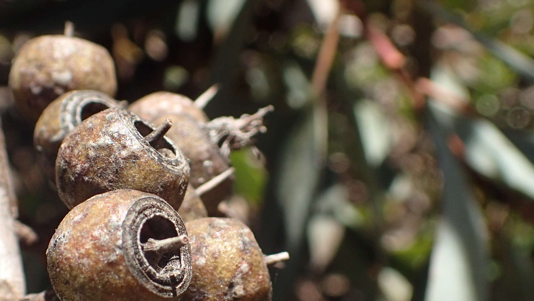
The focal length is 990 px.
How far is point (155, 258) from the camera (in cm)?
7.5
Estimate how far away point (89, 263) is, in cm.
7.3
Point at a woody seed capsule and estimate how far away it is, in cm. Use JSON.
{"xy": [119, 261], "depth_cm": 7.2}
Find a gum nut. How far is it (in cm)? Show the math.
Location: (58, 71)
Opposite edges: (9, 83), (112, 58)
Span in the image = sqrt((112 - 9)**2 + (83 - 58)**2) = 106 px
Actual span ~ 1.0 cm
Distance from the camera = focal length * actual span / span in the image = 990 * 1.0 / 106 = 9.3 cm
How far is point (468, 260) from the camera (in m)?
0.12
